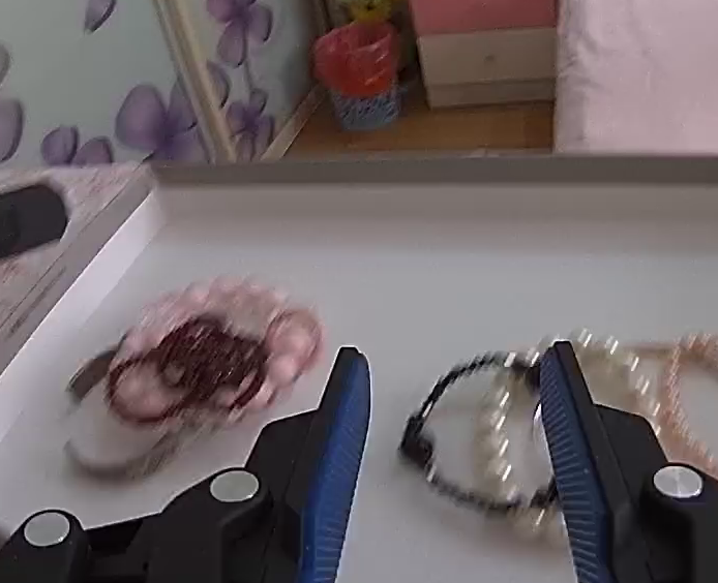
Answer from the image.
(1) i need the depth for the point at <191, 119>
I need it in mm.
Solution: about 1572 millimetres
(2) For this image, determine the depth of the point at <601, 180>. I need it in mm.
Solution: about 251 millimetres
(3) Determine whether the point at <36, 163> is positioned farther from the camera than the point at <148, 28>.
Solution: no
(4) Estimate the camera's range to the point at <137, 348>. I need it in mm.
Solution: about 245 millimetres
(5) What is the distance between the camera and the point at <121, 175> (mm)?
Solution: about 418 millimetres
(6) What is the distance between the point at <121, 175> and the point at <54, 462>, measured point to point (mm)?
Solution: about 242 millimetres
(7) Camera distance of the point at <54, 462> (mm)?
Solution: about 231 millimetres
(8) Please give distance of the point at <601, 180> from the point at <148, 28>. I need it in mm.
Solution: about 1395 millimetres
